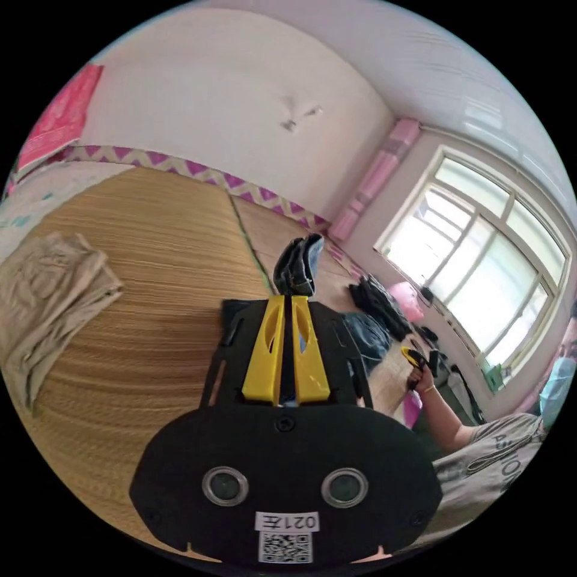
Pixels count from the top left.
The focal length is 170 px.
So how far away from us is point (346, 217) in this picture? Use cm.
It's roughly 273.1 cm from the lens.

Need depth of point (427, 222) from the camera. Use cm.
Depth: 209.3 cm.

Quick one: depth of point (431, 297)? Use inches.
72.5 in.

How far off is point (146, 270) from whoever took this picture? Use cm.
Depth: 46.4 cm.

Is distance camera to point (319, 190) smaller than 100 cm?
no

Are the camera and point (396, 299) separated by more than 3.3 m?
no

